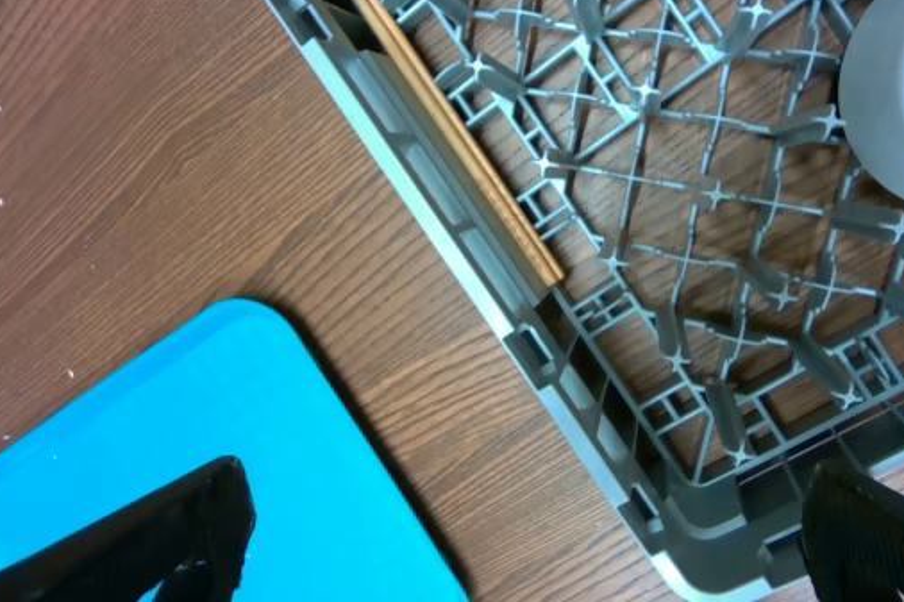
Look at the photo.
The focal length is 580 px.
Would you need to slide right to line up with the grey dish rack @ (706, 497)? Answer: Yes
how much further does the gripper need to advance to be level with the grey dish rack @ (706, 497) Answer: 17.9 cm
